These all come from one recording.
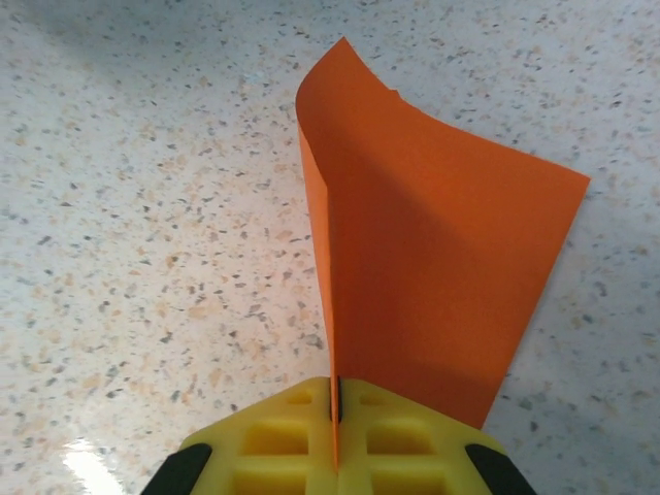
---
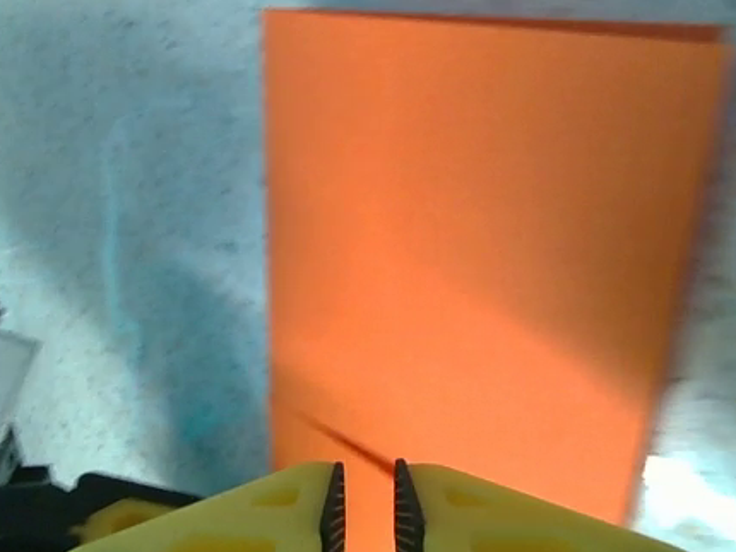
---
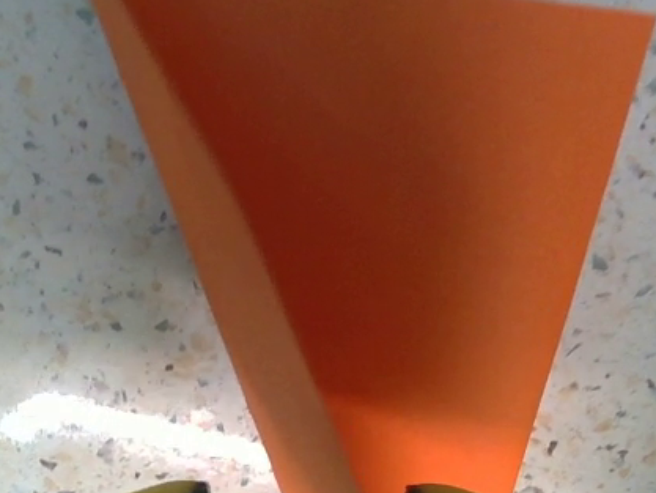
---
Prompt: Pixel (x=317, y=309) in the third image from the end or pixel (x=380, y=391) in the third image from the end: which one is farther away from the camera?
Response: pixel (x=317, y=309) in the third image from the end

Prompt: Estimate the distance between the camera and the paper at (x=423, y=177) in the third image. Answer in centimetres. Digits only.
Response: 11.4

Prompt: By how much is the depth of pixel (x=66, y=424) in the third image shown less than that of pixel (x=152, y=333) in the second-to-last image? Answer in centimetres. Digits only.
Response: 12.9

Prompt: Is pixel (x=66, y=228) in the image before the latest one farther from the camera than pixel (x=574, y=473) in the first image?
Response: yes

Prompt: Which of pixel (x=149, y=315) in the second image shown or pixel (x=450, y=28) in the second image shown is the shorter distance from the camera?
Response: pixel (x=450, y=28) in the second image shown

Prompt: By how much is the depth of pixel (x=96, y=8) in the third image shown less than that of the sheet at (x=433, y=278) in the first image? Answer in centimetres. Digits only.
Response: 2.1

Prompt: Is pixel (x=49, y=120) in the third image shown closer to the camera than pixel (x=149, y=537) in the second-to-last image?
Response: no

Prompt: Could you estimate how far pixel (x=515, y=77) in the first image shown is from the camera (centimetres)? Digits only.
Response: 15.3

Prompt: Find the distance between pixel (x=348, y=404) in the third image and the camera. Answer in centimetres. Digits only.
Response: 12.3

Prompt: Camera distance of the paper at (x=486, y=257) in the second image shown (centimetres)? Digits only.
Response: 12.0

